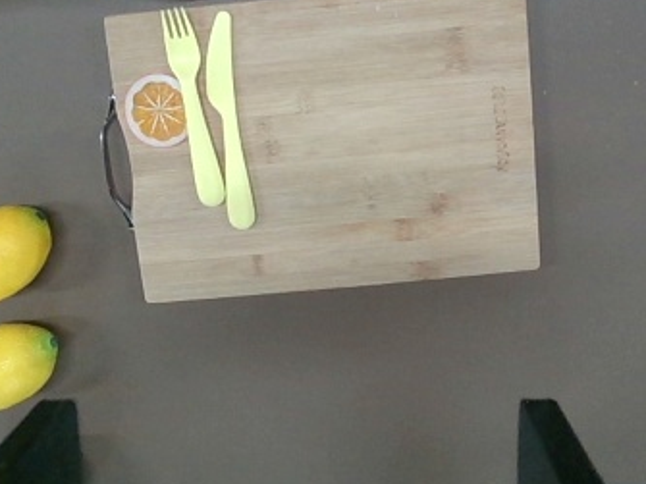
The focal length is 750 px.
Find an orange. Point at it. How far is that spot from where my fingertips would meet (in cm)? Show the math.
Where the fingertips would meet: at (300, 416), depth ≈ 16.4 cm
Orange: at (155, 97), depth ≈ 58.8 cm
Forward = object depth − fingertip depth = 58.8 − 16.4 = 42.4 cm
Right of the fingertips ≈ -14.1 cm
Down from the fingertips ≈ -9.1 cm
Total distance = √(forward² + right² + down²) = √(42.4² + (-14.1)² + (-9.1)²) = 45.6 cm
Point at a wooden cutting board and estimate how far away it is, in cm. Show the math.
Position in the image: (386, 116)
Opposite edges: (130, 159), (532, 122)
Apparent span = √((532 − 130)² + (159 − 122)²) = 404 px
True span ≈ 32.2 cm
Distance = focal length × true span / apparent span = 750 × 32.2 / 404 = 59.8 cm
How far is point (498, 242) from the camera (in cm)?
61.1
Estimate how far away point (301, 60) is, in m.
0.587
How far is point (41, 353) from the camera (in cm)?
60.0
